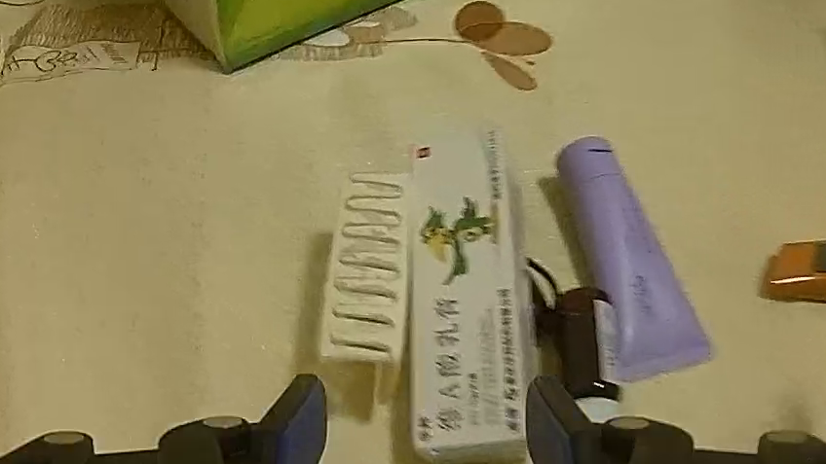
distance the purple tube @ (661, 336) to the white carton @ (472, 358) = 0.089 metres.
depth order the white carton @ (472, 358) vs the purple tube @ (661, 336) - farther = The purple tube.
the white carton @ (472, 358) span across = 0.041 metres.
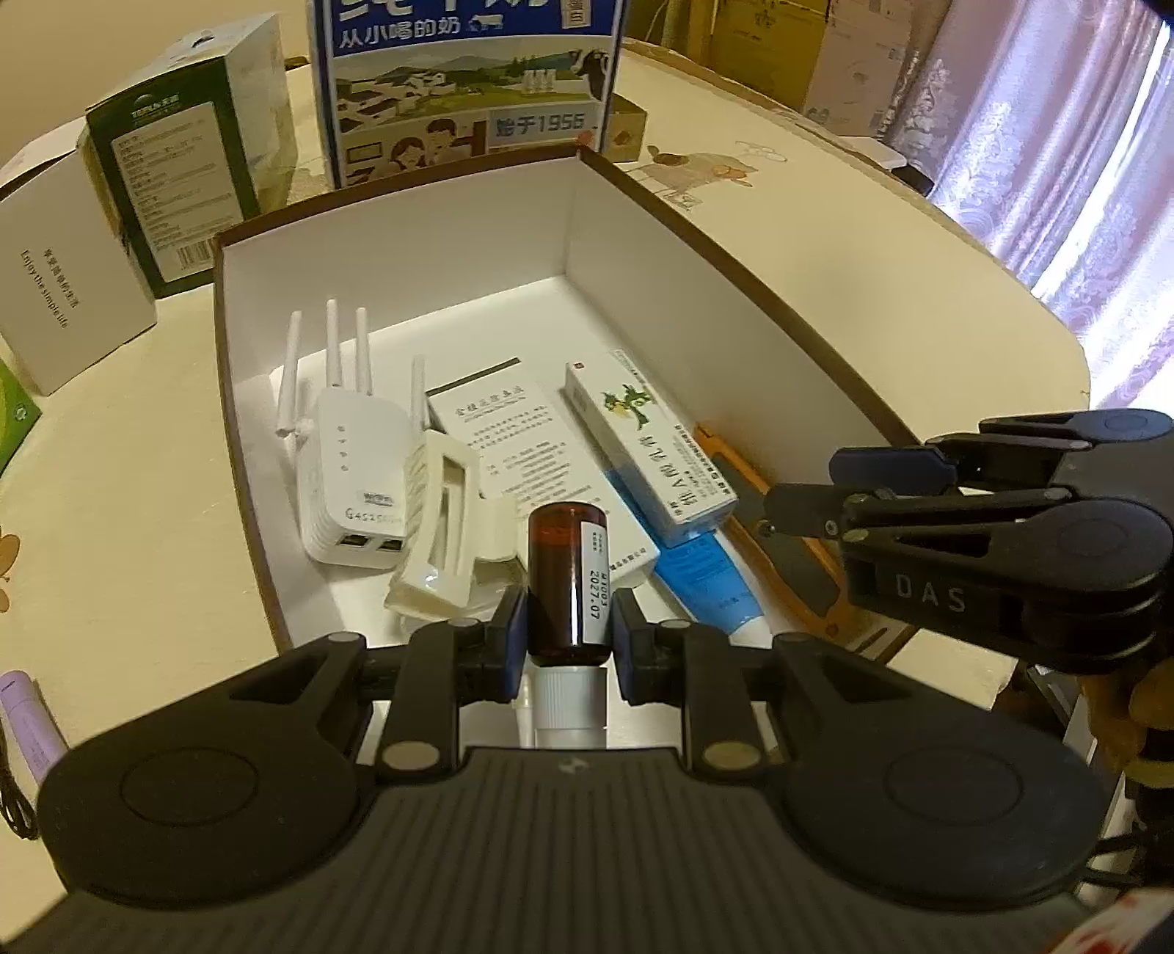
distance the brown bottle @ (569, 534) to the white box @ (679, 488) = 0.136 metres.
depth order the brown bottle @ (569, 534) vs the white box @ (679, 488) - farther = The white box.
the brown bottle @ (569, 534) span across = 0.021 metres.
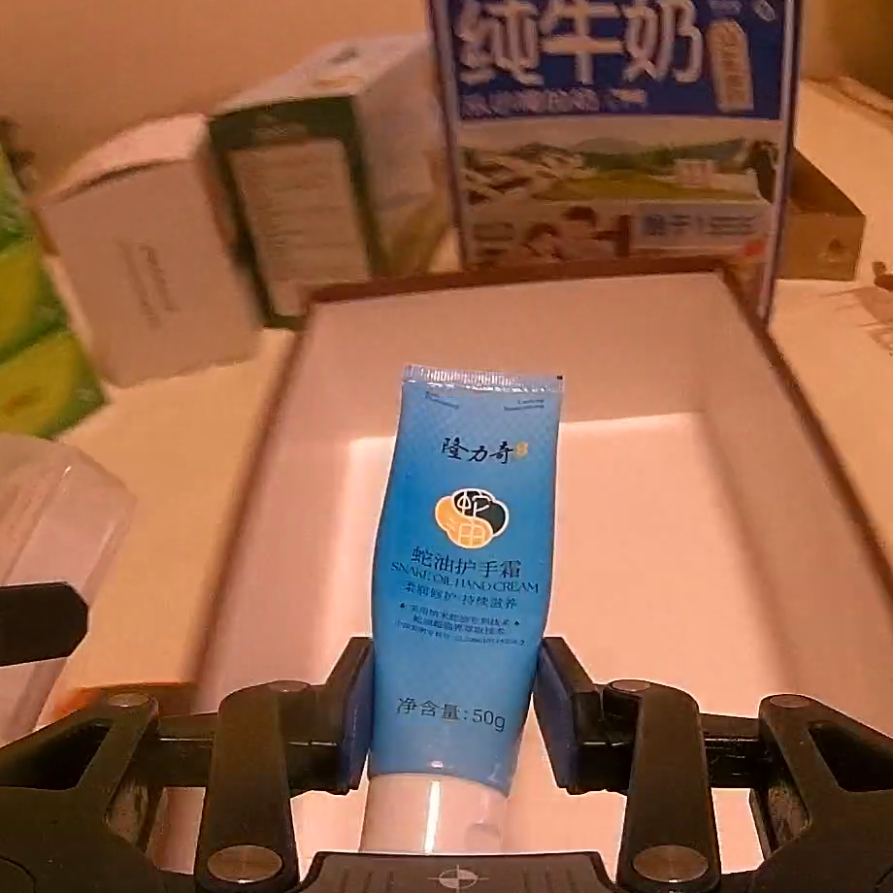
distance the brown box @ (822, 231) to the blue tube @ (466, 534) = 0.562 metres.
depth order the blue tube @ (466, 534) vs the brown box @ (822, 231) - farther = The brown box.
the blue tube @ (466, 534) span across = 0.036 metres.
